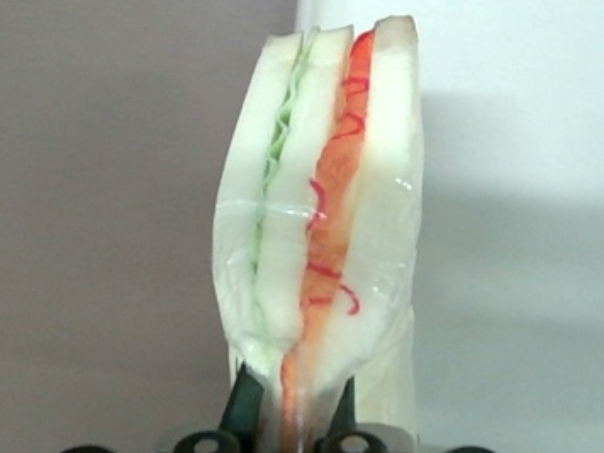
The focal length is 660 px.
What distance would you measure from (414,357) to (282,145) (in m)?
0.188

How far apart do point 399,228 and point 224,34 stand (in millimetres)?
183

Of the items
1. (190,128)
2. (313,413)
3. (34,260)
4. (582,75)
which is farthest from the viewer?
(34,260)

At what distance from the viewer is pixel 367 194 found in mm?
158

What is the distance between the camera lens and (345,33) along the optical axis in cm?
19.3

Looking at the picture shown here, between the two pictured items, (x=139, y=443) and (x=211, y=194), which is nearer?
(x=211, y=194)

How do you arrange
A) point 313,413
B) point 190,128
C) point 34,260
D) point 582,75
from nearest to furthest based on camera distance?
point 313,413, point 582,75, point 190,128, point 34,260

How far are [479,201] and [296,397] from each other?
0.188 meters

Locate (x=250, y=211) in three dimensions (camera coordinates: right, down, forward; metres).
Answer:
(-0.012, -0.004, 0.160)

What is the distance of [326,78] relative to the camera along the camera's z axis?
18.2cm

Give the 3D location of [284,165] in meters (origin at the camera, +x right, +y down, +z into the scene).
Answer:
(-0.004, -0.016, 0.166)

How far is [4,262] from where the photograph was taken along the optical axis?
1.146 feet

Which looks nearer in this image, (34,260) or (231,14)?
(231,14)

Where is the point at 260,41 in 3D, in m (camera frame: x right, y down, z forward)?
(-0.019, -0.086, 0.304)

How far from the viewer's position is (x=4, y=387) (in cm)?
36.7

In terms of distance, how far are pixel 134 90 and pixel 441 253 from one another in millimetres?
166

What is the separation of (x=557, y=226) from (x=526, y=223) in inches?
0.56

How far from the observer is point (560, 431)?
0.325 meters

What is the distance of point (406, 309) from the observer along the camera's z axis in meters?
0.160

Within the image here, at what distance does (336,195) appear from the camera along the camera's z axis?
0.519ft

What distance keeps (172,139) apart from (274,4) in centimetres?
8.1

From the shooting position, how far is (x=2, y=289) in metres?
0.353
